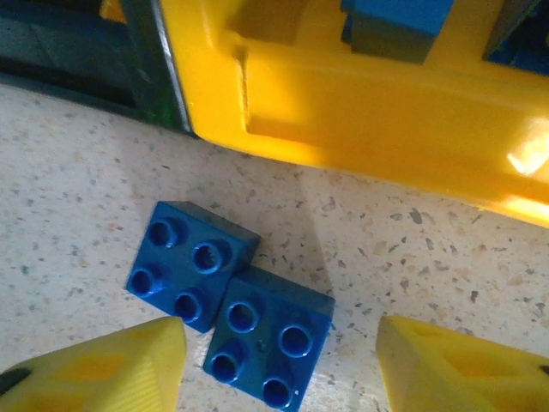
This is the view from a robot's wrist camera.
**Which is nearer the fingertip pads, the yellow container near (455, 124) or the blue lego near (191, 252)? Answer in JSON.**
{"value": "blue lego"}

